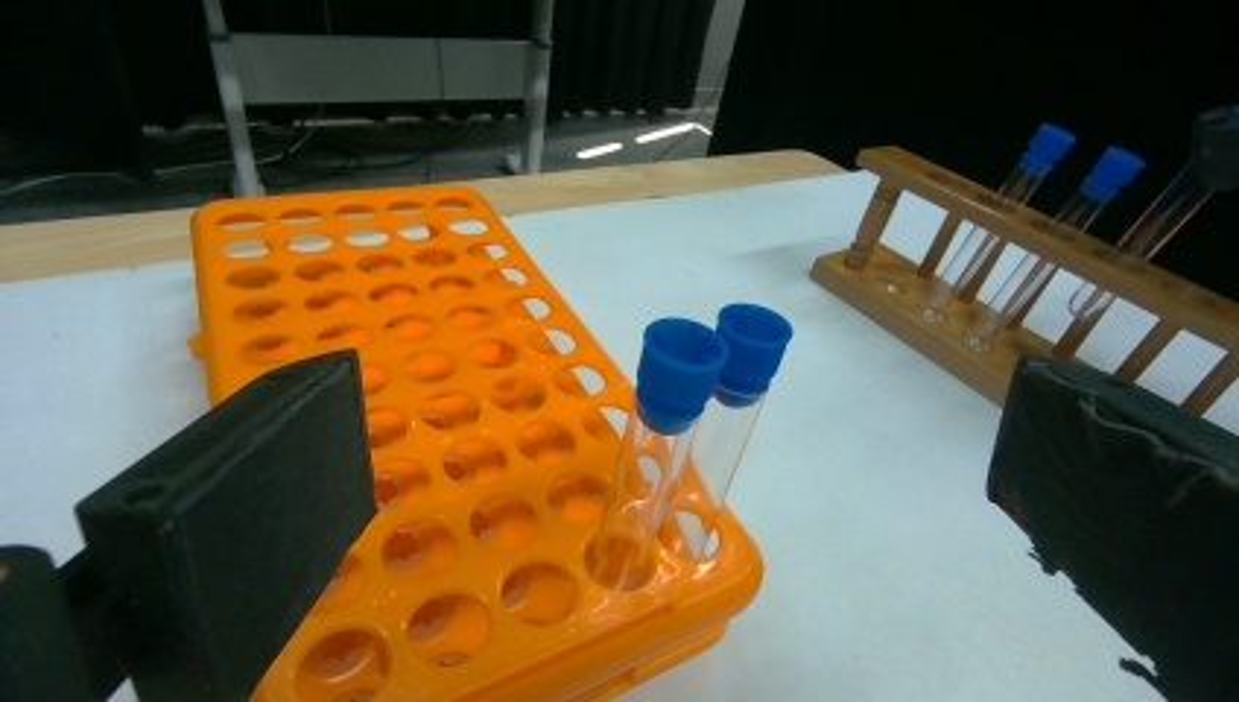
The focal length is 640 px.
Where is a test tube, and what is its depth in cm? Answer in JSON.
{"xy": [685, 349], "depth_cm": 12.5}
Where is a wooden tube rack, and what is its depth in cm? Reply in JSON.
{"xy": [883, 285], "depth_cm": 38.8}
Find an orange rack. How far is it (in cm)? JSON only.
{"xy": [463, 612], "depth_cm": 15.0}
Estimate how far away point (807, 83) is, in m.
1.318
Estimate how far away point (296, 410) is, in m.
0.069
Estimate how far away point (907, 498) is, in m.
0.268
